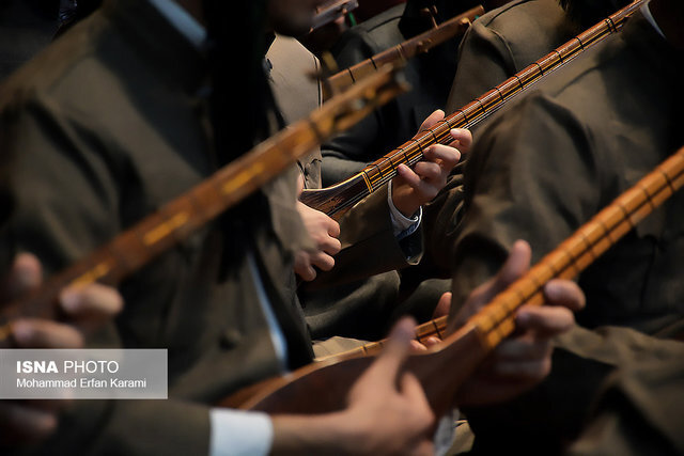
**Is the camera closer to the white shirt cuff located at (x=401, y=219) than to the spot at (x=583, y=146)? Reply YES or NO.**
NO

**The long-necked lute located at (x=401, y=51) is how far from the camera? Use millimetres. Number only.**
1682

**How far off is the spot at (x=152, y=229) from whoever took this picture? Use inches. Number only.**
41.4

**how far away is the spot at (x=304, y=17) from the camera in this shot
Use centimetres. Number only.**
122.7

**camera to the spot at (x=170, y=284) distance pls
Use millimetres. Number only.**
1144

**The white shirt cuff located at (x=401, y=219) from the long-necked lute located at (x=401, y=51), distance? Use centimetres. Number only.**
24.8

